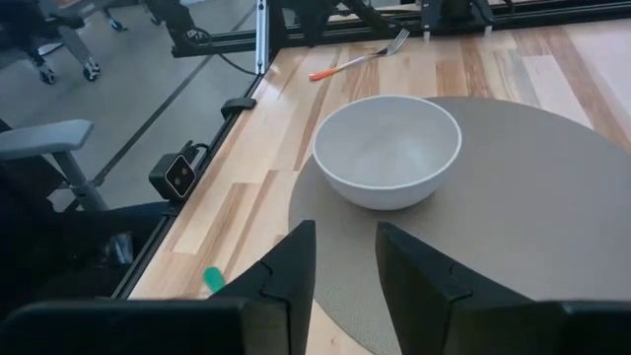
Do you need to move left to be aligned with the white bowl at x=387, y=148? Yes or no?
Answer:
no
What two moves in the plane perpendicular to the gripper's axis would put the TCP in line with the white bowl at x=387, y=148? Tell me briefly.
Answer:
It's 8.2 cm to the right and 5.3 cm down.
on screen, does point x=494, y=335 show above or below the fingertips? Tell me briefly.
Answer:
In the 2D image, point x=494, y=335 is below the fingertips.
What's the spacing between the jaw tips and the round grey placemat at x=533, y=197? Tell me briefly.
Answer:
30.8 cm away.
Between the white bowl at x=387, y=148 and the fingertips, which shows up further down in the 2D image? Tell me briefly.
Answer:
In the 2D image, the fingertips appear further down.
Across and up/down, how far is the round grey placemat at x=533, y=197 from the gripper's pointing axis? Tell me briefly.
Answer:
You'd move 21.5 cm to the right and 7.8 cm down.
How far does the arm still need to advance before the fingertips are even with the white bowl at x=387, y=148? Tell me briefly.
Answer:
I'd say 30.8 cm.
